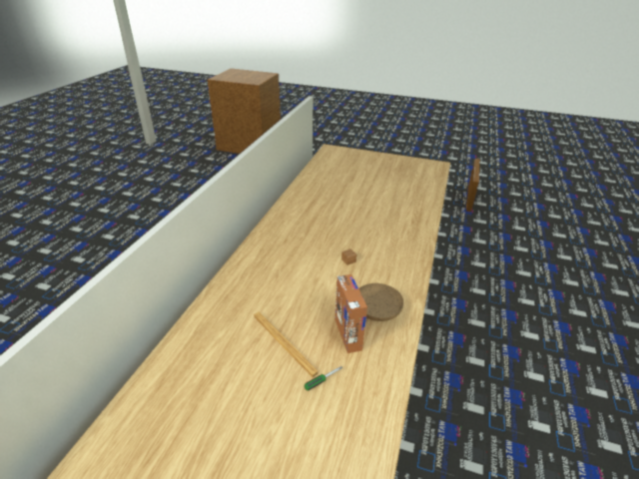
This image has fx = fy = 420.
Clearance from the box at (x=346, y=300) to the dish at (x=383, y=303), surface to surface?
Approx. 24 mm.
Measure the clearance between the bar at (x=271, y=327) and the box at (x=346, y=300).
Approx. 95 mm.
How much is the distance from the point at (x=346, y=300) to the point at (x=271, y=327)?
Approx. 237 mm.
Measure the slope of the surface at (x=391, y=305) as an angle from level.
Approx. 1 deg.
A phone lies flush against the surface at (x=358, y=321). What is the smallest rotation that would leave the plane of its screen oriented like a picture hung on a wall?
Approx. 0 deg.
